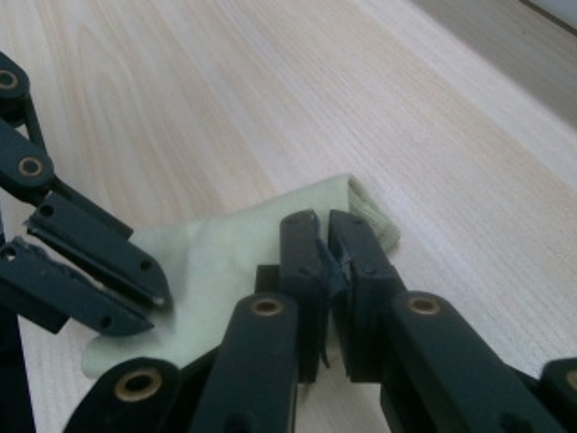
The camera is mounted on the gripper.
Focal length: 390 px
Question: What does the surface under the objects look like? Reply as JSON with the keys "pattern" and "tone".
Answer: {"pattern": "wood grain", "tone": "light"}

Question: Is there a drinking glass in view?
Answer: No, there isn't.

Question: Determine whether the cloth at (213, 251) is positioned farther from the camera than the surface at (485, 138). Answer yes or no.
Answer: No

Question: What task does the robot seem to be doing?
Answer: It seems to be folding or handling a piece of fabric with its grippers.

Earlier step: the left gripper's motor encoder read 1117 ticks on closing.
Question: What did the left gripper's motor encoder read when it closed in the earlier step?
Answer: The left gripper's motor encoder read 1117 ticks.

